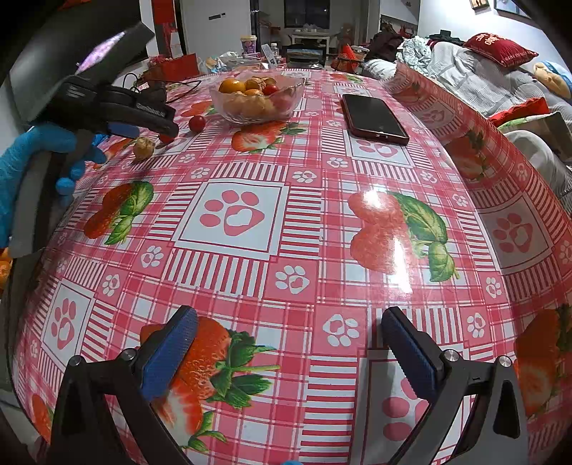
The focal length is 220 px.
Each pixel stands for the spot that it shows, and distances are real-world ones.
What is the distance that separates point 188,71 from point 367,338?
3.039 metres

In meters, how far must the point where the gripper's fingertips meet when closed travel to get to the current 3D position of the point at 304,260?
0.028

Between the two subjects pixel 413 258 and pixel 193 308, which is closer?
pixel 193 308

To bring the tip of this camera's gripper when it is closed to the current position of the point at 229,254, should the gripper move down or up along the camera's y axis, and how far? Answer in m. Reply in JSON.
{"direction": "up", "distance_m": 0.031}

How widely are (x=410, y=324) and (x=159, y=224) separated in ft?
0.582

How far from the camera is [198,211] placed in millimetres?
156

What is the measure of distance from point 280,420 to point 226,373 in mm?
36

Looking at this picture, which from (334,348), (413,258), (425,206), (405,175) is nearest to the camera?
(334,348)

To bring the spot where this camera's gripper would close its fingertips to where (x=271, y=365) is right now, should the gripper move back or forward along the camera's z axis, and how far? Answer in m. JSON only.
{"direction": "back", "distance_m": 0.032}

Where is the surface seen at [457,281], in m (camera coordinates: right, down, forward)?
(0.117, 0.025, 0.118)

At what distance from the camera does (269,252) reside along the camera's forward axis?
0.444ft

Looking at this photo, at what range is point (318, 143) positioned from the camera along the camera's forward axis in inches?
8.34

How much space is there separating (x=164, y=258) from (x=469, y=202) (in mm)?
270

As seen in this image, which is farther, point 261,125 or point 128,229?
point 261,125

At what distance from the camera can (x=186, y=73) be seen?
1.824 meters

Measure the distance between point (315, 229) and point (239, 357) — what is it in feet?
0.302

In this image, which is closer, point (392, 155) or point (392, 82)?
point (392, 155)

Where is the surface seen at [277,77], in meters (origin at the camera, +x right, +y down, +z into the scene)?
(-0.015, -0.247, 0.257)

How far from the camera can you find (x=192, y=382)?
0.089 metres

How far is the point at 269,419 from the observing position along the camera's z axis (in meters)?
0.081

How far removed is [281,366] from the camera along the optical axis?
97 millimetres

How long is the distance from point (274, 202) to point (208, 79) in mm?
551

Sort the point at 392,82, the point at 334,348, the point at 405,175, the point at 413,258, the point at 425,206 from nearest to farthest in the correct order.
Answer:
the point at 334,348 → the point at 413,258 → the point at 425,206 → the point at 405,175 → the point at 392,82

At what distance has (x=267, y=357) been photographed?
0.327 feet

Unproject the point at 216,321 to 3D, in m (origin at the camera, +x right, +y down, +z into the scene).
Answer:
(-0.039, 0.041, 0.110)

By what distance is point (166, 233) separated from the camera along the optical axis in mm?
144

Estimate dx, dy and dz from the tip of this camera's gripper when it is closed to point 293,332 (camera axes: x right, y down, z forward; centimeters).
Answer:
(0.2, 0.9, -2.2)
